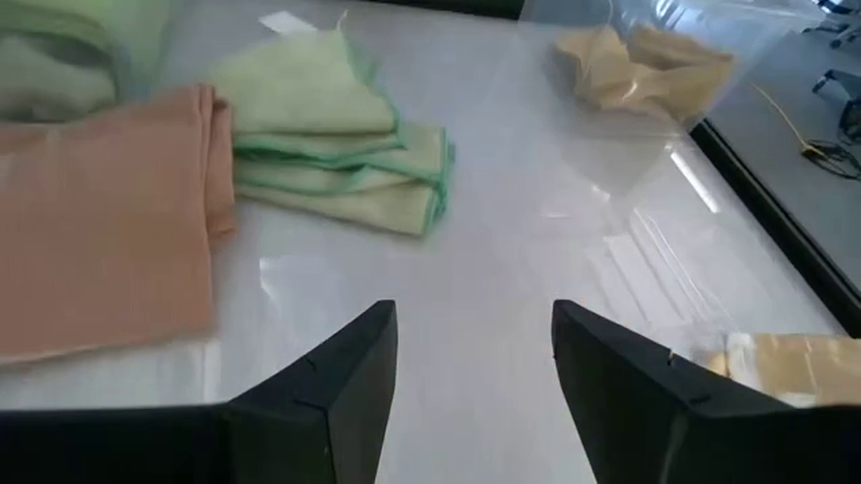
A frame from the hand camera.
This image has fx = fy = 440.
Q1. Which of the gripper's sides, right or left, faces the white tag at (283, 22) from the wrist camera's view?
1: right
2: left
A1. 2

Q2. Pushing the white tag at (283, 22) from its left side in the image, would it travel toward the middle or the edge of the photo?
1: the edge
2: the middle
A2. 2

